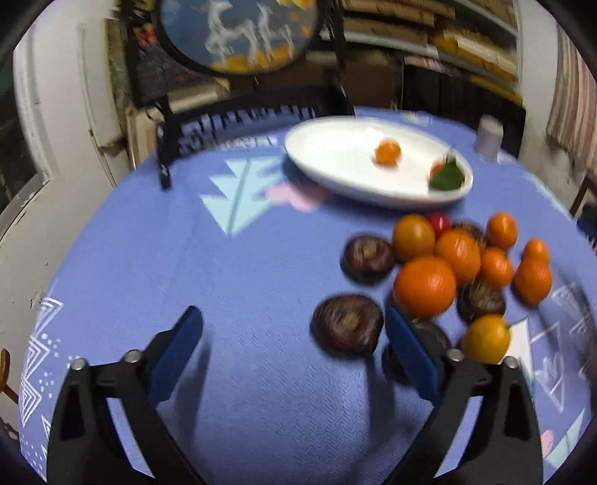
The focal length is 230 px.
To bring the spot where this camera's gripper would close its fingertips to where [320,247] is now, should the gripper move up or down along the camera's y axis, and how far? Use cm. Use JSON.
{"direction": "up", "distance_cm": 3.1}

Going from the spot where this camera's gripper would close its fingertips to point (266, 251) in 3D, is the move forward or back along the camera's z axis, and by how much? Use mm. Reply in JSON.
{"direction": "forward", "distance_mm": 61}

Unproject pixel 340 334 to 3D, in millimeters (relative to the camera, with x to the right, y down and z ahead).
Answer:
(25, 51, 121)

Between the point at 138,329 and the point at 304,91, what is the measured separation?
45.2 centimetres

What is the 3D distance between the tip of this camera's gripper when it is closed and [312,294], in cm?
3.2

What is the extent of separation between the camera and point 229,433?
0.303 feet

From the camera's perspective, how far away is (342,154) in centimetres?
30.7

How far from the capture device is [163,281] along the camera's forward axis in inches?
6.71

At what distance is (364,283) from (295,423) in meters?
0.108

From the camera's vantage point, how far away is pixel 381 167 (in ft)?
0.920

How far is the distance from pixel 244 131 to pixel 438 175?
1.075ft

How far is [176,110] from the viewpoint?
0.951 ft

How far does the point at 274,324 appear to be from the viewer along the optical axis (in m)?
0.144

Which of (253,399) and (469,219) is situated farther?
(469,219)

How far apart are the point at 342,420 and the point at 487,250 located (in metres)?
0.177

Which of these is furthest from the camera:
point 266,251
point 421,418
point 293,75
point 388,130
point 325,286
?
point 293,75

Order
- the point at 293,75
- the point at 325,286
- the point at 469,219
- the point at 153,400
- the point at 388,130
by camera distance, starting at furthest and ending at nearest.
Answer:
the point at 293,75 → the point at 388,130 → the point at 469,219 → the point at 325,286 → the point at 153,400

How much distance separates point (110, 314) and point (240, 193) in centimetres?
18.9

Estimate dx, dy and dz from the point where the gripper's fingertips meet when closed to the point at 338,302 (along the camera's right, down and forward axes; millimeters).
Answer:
(26, 1, 3)

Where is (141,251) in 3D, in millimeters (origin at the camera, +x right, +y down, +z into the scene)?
(-158, 8, 197)

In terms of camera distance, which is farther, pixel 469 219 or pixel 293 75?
pixel 293 75

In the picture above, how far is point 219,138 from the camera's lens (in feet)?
1.185

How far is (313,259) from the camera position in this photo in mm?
183

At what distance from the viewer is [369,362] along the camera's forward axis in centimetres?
12.2

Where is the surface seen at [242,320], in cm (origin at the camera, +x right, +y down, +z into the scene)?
(-3.6, 5.2, 14.7)

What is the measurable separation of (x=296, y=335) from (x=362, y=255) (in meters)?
0.072

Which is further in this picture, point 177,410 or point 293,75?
point 293,75
